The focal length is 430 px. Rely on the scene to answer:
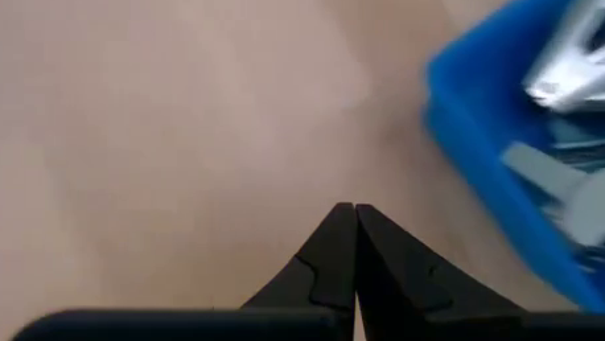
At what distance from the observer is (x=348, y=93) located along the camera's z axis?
0.636 feet

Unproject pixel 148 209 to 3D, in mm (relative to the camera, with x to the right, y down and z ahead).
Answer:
(-64, 16, 183)

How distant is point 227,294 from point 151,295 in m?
0.031

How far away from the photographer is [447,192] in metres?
0.192

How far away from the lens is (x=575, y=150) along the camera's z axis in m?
0.182

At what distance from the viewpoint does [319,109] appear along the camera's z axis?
19.2 centimetres

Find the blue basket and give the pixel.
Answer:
(518, 197)

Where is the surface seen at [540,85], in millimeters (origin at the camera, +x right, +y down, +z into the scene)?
(97, -35, 170)

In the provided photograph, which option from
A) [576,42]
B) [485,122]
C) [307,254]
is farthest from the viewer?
[485,122]

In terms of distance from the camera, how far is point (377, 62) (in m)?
0.196

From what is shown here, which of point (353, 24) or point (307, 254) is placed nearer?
point (307, 254)

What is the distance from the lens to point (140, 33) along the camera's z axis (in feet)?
0.623

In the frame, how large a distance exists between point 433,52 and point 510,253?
9.9 centimetres

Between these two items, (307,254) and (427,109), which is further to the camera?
(427,109)

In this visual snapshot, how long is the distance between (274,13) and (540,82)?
0.119 meters

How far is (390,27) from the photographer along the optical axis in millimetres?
198

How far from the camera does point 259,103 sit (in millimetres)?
191

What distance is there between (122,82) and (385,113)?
0.117 m
